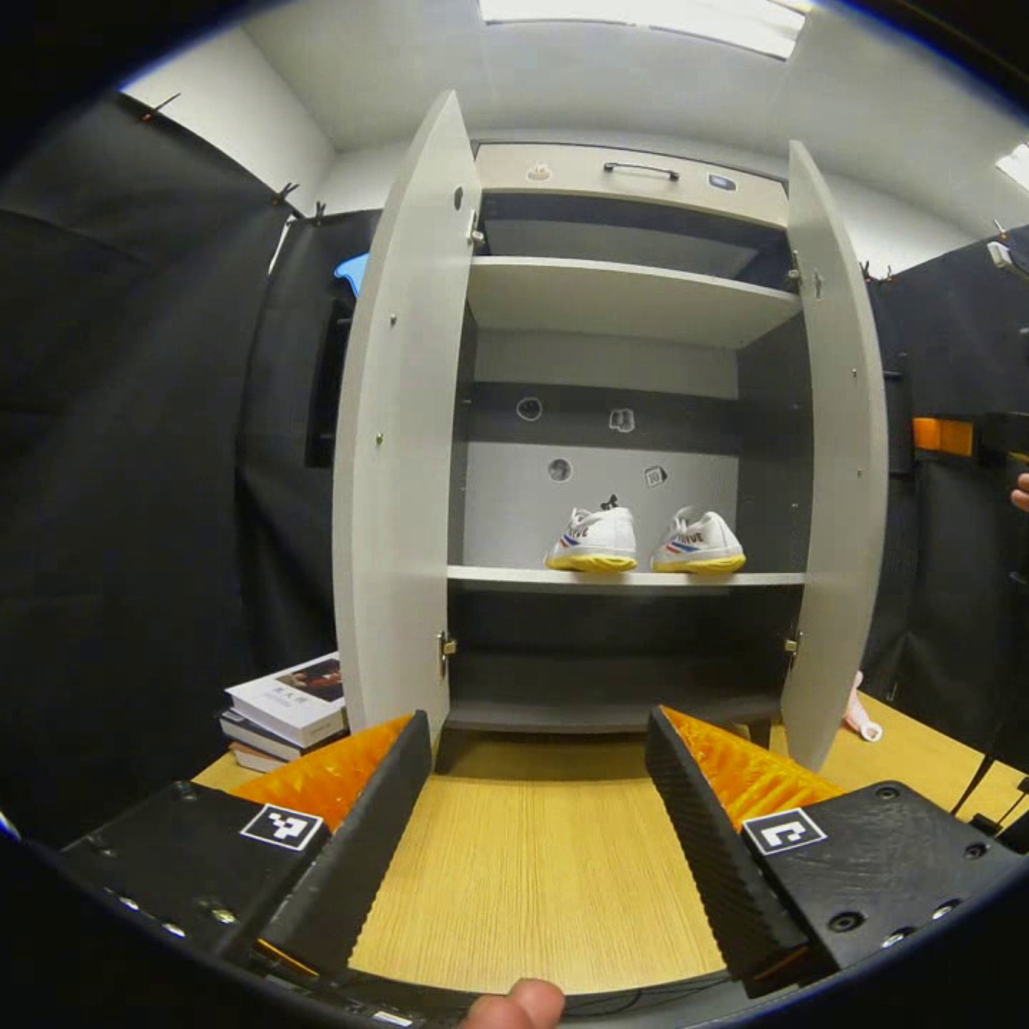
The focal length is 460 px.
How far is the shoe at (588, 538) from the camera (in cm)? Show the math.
True size: about 8.0 cm
Edges: (559, 538), (633, 538)
Size in the image = 633 - 559 = 74 px
Depth = focal length * true size / size in the image = 460 * 8.0 / 74 = 49.7 cm
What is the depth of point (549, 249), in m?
0.643
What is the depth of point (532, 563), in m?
0.759
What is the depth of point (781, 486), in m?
0.591
